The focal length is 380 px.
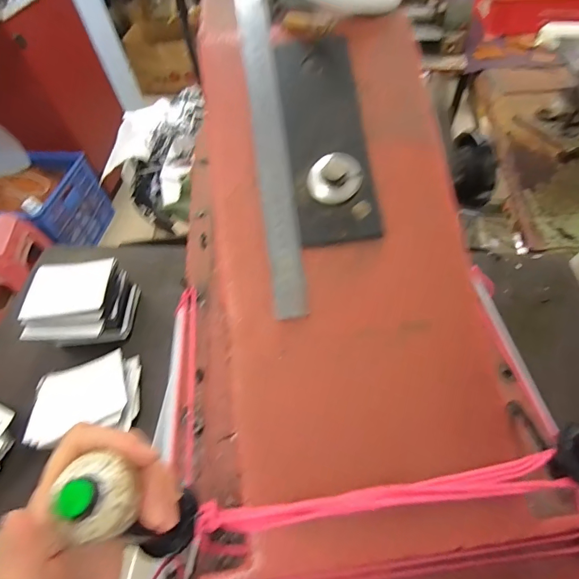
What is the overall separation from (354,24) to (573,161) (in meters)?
1.028

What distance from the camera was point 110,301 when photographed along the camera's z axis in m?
0.537

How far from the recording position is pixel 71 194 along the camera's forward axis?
1.836 m

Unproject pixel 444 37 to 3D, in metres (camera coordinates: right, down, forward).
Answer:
(0.596, -0.967, 1.384)

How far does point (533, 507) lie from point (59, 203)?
2033 mm

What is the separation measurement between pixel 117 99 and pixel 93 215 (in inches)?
25.74

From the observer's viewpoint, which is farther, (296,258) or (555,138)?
(555,138)

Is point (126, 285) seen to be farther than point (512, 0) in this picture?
No

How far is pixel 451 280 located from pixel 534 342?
0.296 m

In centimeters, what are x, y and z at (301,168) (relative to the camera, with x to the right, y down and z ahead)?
(1.1, -10.5, 31.8)

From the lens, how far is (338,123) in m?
0.328

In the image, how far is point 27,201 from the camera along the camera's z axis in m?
1.728

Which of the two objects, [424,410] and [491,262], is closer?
[424,410]

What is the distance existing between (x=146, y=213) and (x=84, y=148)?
1.021 m

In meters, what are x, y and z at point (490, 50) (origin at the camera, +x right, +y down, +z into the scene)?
(0.764, -0.908, 1.371)

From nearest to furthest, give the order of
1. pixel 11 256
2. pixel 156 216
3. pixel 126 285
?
pixel 126 285, pixel 156 216, pixel 11 256

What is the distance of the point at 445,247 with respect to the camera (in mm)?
308

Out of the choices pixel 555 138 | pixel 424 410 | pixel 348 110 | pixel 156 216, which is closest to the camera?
pixel 424 410

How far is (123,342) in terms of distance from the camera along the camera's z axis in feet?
1.835

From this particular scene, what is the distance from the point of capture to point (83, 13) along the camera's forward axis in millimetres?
1761

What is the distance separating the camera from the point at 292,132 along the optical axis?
325 mm

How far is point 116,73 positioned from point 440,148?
2.240m

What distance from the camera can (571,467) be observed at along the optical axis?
0.293 metres
